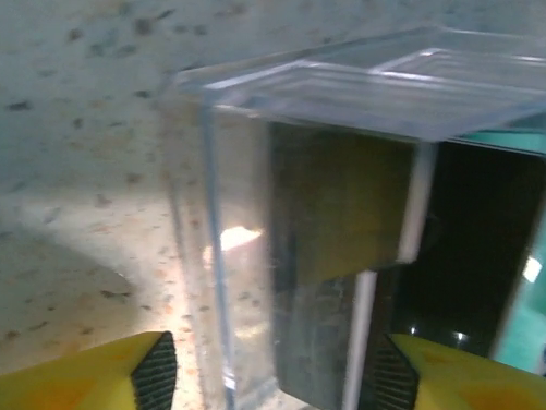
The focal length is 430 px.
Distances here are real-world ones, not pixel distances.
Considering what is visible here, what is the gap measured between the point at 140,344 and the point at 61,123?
4.3 centimetres

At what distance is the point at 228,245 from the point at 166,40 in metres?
0.051

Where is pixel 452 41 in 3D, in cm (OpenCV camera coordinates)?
(5.6, -5.1, 13.1)

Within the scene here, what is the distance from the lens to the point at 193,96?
3.33 inches

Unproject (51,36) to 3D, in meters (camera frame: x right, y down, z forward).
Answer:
(-0.034, -0.026, 0.064)

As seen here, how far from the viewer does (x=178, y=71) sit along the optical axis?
8.0cm

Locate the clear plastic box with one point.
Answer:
[237,242]

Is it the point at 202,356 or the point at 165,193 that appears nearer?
the point at 165,193

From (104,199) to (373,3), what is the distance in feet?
0.269

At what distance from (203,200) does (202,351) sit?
46 mm

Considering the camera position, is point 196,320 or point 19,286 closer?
point 19,286

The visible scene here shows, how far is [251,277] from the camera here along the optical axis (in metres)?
0.114

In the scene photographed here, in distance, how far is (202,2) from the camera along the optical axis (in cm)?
7.8

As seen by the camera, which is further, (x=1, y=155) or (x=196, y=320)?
(x=196, y=320)

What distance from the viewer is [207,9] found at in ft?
0.260

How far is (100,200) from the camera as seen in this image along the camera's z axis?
80 mm

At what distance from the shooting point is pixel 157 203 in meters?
0.089

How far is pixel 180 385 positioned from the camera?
11.6 centimetres
